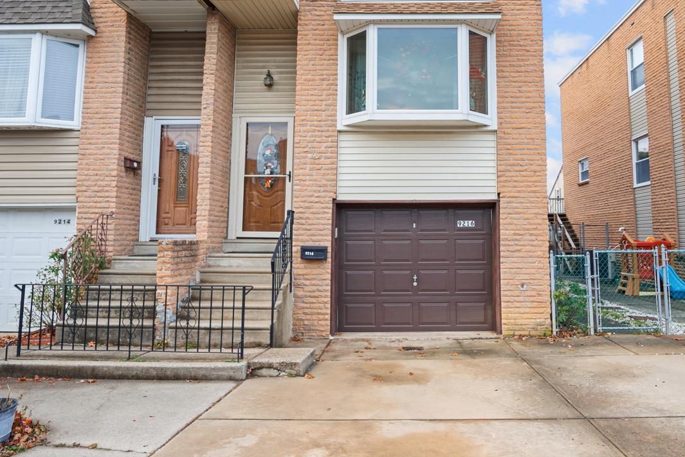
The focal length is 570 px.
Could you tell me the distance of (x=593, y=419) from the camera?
4.95 meters

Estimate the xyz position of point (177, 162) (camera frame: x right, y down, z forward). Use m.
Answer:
(-2.98, -1.25, 10.61)

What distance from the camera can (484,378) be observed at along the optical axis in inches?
256

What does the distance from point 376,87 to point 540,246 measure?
147 inches

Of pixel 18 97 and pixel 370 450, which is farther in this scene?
pixel 18 97

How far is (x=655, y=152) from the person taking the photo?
16.3 metres

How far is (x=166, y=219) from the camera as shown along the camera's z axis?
10.6 meters

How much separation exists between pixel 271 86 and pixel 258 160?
1.36m

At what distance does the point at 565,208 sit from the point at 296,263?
61.5ft

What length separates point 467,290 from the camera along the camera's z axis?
9.51m

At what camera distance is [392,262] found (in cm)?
961

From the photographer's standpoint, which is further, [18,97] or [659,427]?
[18,97]

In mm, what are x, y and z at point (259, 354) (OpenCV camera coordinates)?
(-1008, 1566, 7423)

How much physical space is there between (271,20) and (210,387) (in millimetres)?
6355

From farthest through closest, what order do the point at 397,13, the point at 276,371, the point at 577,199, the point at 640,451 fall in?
1. the point at 577,199
2. the point at 397,13
3. the point at 276,371
4. the point at 640,451

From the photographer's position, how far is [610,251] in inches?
368

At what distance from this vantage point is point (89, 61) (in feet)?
32.6

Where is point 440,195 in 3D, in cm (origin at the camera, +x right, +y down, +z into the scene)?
(166, -57, 930)

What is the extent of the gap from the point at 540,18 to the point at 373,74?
3.02m

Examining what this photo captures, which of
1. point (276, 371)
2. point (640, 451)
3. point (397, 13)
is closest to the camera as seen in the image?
point (640, 451)

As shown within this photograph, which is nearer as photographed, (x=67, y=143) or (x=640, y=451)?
(x=640, y=451)

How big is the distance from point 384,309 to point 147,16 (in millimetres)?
6551

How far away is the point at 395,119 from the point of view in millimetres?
8965
